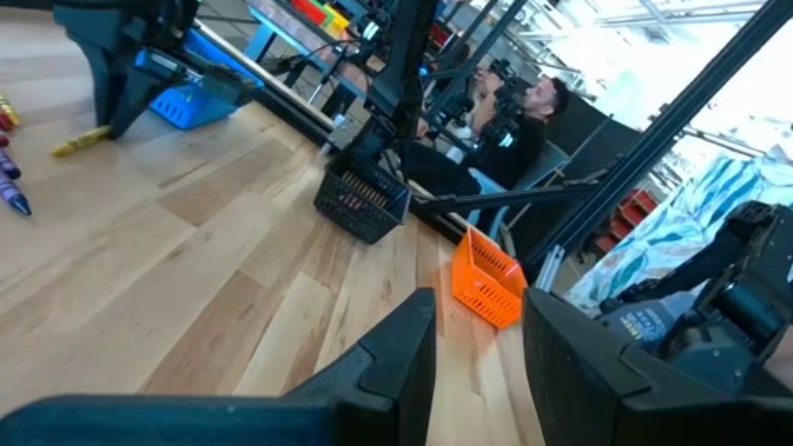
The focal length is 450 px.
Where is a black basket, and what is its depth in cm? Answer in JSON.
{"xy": [362, 199], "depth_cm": 52.7}
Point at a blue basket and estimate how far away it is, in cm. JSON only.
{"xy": [189, 109], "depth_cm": 45.5}
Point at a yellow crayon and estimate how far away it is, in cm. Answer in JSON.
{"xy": [96, 134], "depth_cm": 36.3}
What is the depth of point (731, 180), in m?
1.15
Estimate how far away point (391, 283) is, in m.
0.52
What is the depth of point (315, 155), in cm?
68.0
